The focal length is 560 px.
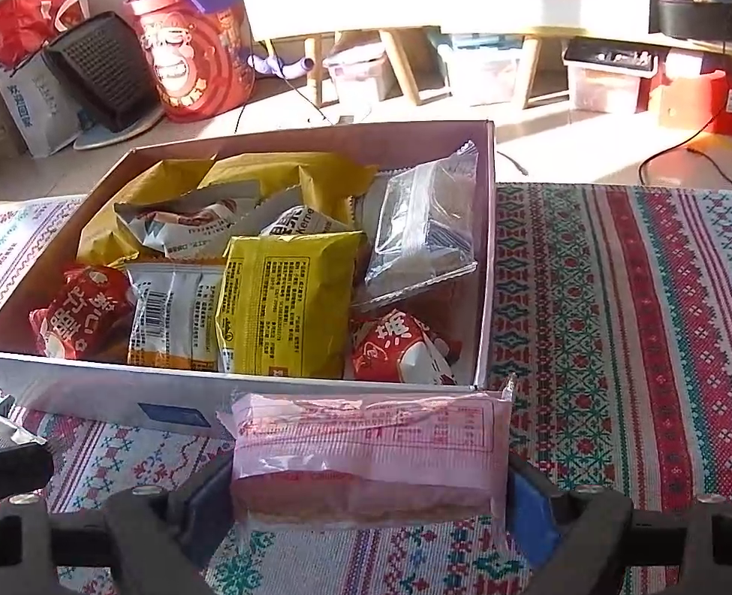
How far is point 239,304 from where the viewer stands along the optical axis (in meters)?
0.213

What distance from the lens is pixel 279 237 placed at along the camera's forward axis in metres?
0.222

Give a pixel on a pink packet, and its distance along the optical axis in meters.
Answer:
(372, 446), 0.120 meters

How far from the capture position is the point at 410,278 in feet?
0.732

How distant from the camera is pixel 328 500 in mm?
115

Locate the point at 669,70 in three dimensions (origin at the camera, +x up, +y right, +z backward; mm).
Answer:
(450, 584, -907)

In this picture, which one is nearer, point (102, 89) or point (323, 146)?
point (323, 146)

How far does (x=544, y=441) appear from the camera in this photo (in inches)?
8.14

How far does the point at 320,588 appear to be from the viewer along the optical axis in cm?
17.6

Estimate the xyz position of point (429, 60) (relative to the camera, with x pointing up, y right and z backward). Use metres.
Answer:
(0.517, 0.136, -1.139)

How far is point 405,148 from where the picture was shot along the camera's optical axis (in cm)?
33.1

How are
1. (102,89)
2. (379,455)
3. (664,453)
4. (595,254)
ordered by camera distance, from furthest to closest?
1. (102,89)
2. (595,254)
3. (664,453)
4. (379,455)

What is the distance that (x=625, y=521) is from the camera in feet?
0.256

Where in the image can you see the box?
(236, 384)

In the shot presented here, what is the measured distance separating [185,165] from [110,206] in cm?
5.8

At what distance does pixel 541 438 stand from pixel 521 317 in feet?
0.221

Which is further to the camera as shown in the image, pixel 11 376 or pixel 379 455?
pixel 11 376

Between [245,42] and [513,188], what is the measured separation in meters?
1.150

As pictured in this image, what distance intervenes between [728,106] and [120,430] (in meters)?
1.143
